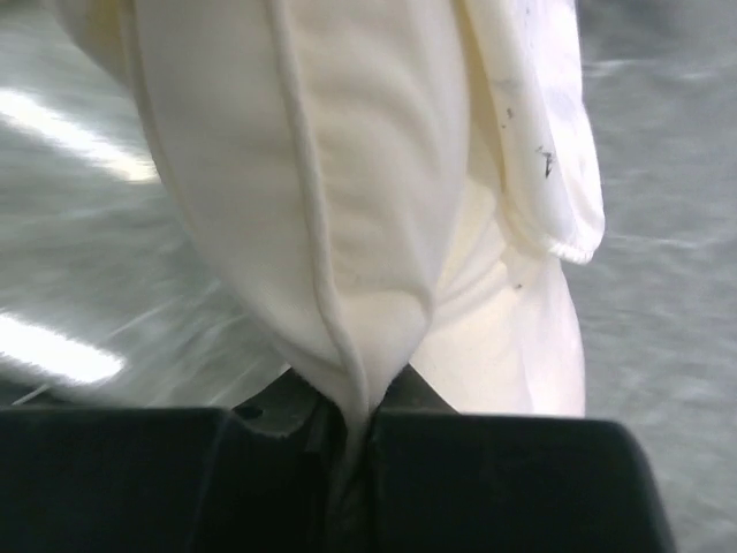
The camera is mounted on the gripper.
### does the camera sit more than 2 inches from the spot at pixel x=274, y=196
Yes.

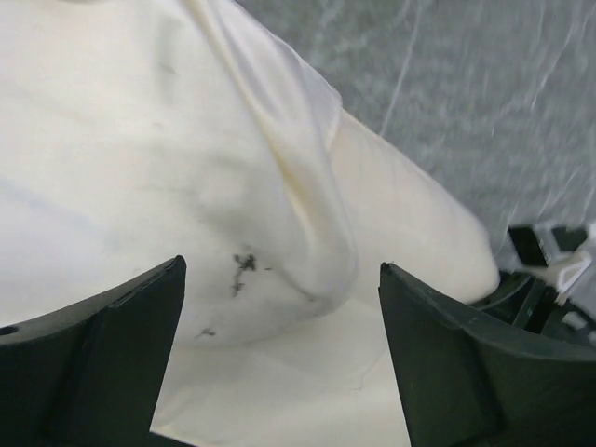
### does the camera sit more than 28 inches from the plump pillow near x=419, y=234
No.

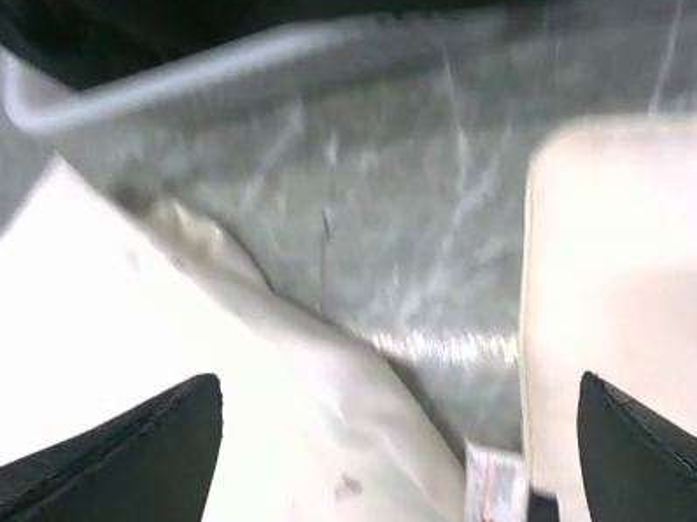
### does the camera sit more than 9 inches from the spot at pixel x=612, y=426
No.

